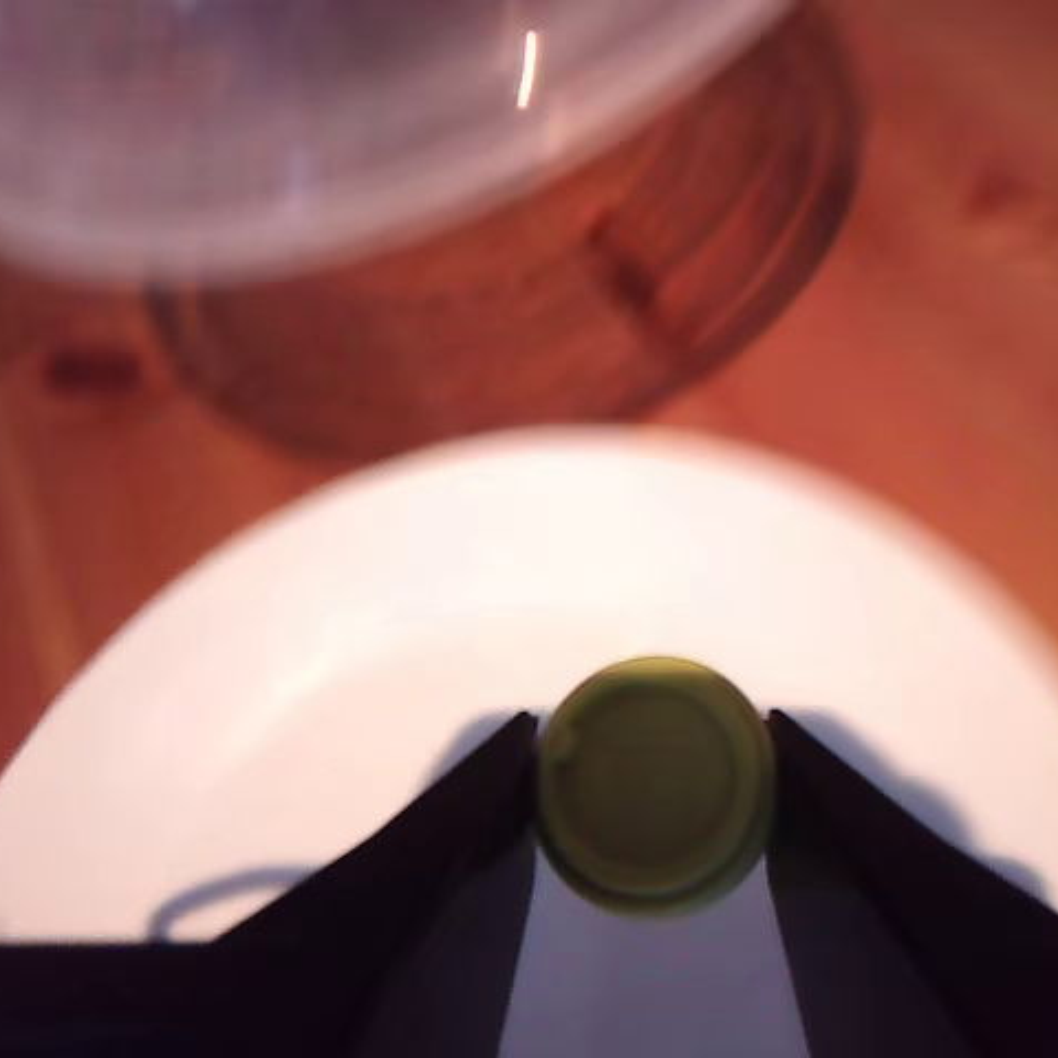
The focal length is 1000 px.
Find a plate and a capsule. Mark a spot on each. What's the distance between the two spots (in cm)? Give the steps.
Plate: at (355, 660), depth ≈ 19.2 cm
Capsule: at (655, 783), depth ≈ 11.7 cm
Gap across the image ≈ 5.6 cm
Depth gap = 19.2 − 11.7 = 7.5 cm
Straight-line distance = √(gap across the image² + depth gap²) = √(5.6² + 7.5²) = 9.4 cm
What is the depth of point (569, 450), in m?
0.199
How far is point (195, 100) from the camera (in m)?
0.300
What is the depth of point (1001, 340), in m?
0.223
